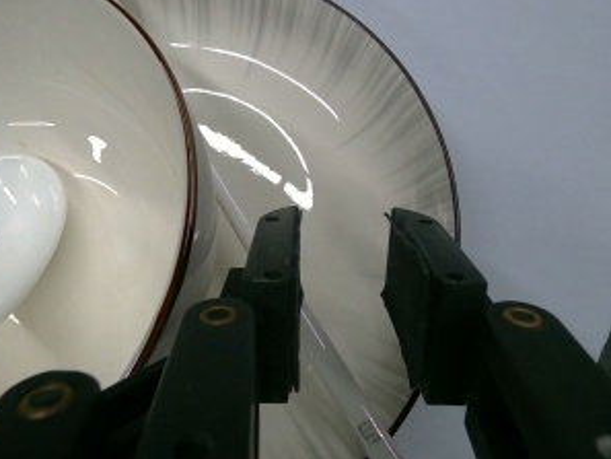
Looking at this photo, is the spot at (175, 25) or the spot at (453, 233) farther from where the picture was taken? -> the spot at (175, 25)
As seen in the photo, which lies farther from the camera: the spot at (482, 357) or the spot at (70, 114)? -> the spot at (70, 114)
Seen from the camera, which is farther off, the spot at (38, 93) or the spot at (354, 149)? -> the spot at (354, 149)
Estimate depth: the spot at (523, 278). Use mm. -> 155 millimeters
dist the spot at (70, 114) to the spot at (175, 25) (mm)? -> 58 millimeters
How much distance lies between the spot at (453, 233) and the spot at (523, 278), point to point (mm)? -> 53 millimeters
